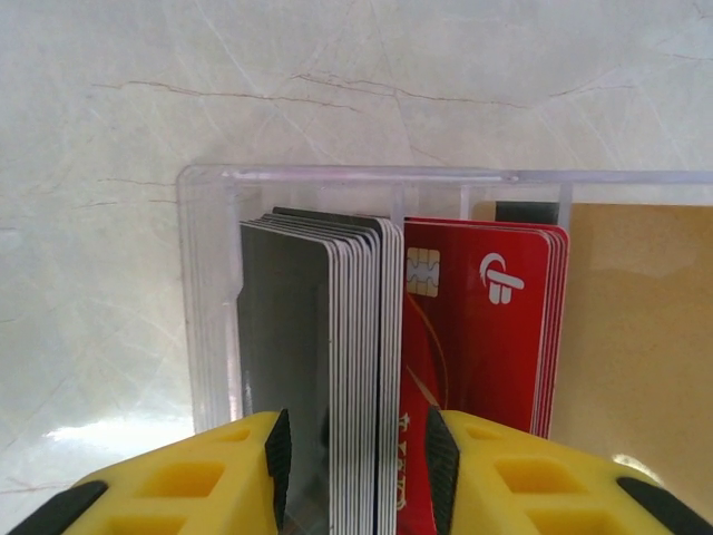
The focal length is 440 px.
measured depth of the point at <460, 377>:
0.108 m
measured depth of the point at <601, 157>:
0.149 m
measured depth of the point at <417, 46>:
0.131 m
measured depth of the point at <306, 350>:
0.092 m
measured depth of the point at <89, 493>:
0.061 m
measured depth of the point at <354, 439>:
0.089 m
